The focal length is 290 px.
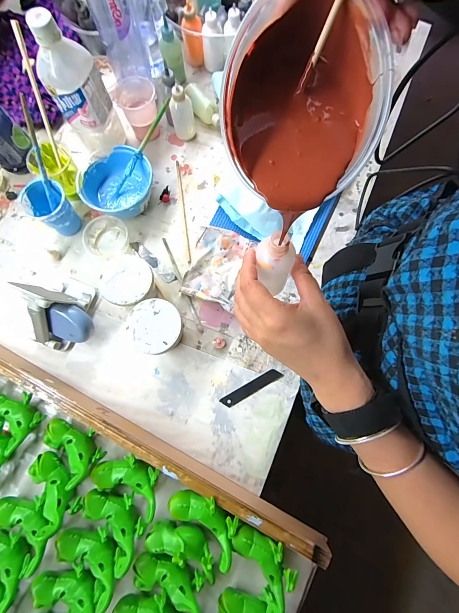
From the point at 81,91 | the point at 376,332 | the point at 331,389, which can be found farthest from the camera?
the point at 81,91

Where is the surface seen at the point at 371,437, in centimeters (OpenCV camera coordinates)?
(11.5, 10.6, 23.8)

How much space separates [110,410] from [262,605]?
12.19 inches

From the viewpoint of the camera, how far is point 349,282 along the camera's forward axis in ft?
1.10

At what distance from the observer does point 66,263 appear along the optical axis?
48.5cm

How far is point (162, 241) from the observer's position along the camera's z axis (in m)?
0.49

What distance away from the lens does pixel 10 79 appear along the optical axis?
544 mm

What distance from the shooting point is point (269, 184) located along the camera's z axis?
0.623ft

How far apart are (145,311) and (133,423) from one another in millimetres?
171

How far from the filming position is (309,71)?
0.20 meters

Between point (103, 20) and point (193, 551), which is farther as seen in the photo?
point (103, 20)

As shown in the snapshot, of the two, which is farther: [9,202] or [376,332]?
[9,202]

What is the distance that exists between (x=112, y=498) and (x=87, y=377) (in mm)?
168

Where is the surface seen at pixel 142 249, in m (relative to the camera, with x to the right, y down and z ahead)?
(-0.146, -0.095, 0.488)

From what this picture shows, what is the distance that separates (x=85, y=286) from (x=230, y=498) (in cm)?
36.9

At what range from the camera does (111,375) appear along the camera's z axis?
443mm

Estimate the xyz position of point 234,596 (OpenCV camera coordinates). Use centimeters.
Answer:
(0.6, 35.3, 35.5)

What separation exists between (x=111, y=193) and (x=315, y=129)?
0.39 metres

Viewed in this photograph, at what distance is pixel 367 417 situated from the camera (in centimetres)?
23.7

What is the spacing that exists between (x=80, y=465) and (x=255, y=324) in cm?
30.4

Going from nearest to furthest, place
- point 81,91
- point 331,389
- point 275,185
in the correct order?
point 275,185
point 331,389
point 81,91

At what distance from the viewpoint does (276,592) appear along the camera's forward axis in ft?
1.12
